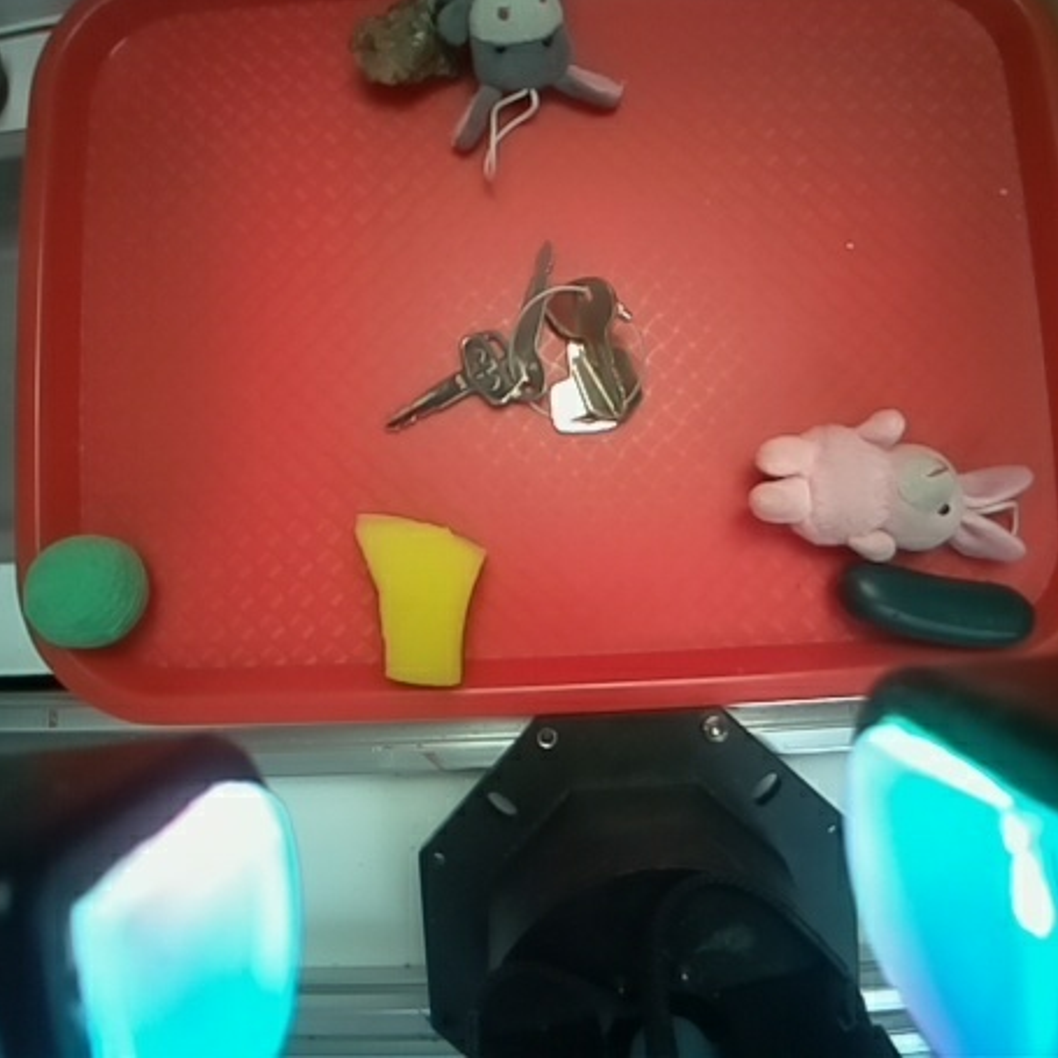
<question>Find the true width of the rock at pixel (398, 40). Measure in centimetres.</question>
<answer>It's about 3.2 centimetres across.</answer>
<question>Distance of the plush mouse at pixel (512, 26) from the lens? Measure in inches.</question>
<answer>About 10.3 inches from the camera.</answer>
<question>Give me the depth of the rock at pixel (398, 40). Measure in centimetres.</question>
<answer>27.1 centimetres or so.</answer>
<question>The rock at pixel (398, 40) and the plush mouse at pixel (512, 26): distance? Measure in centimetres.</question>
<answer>That's roughly 4.4 centimetres.</answer>
